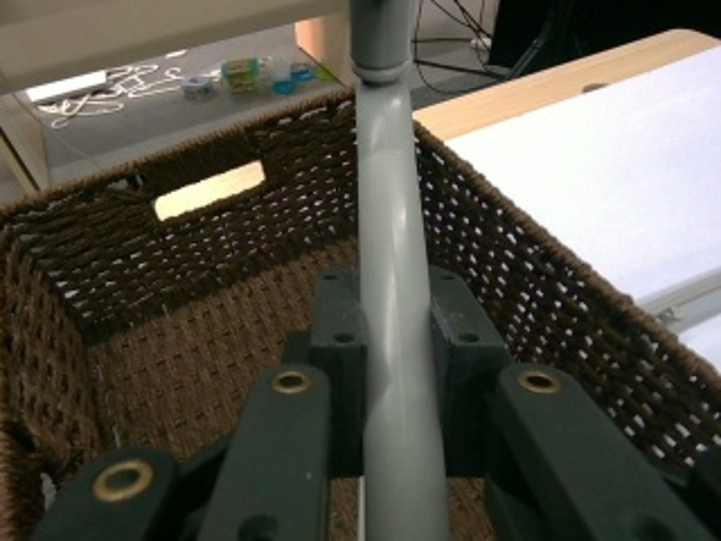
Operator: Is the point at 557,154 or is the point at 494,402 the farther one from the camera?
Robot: point at 557,154
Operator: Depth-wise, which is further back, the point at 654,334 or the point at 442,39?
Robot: point at 442,39
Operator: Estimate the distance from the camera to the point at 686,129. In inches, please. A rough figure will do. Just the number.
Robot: 21
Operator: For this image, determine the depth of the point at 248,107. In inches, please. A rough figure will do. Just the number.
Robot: 77
